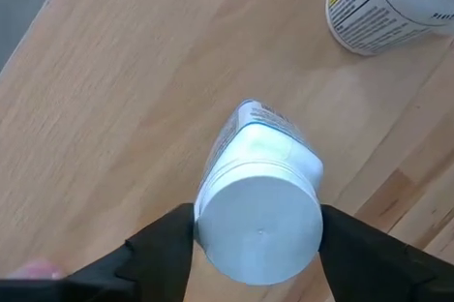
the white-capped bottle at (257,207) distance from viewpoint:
9cm
